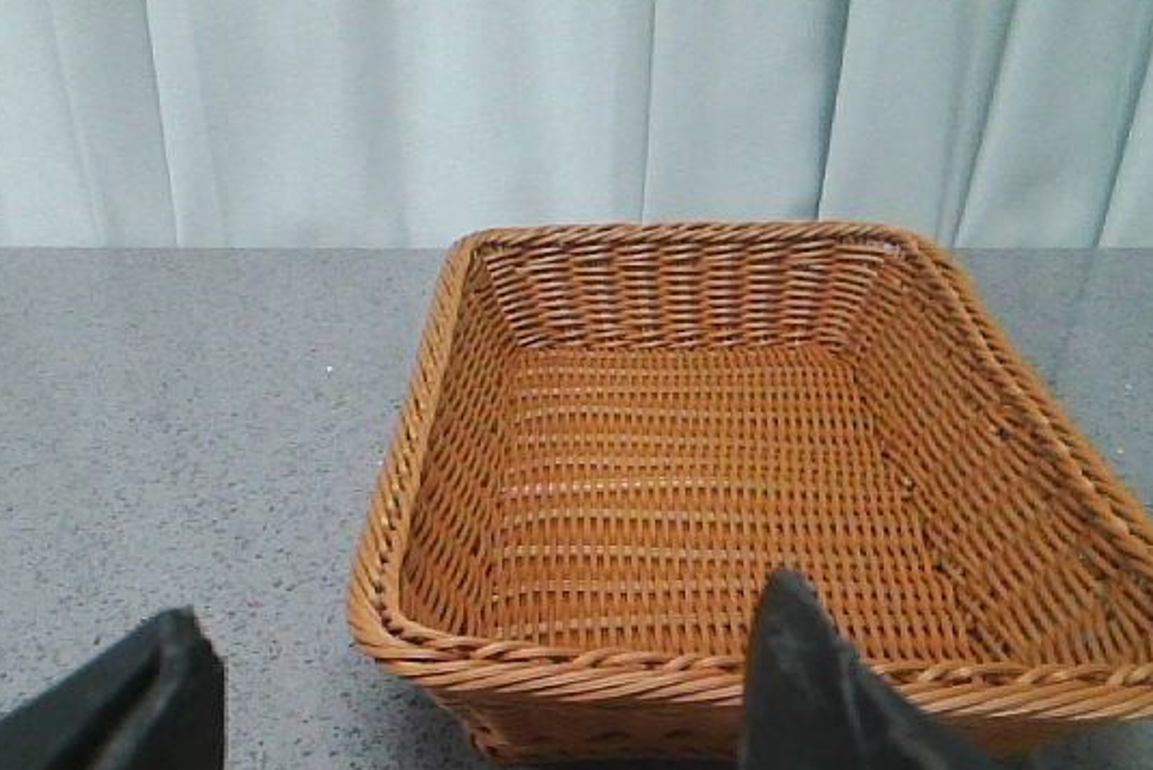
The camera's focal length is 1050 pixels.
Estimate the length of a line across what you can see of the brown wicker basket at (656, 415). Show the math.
Physical size ≈ 24.2 cm
Edge pixels: (373, 496), (1117, 482)
Apparent size = √((1117 − 373)² + (496 − 482)²) = 744 px
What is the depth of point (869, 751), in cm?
8.8
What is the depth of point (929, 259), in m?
0.505
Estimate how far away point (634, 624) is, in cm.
37.7
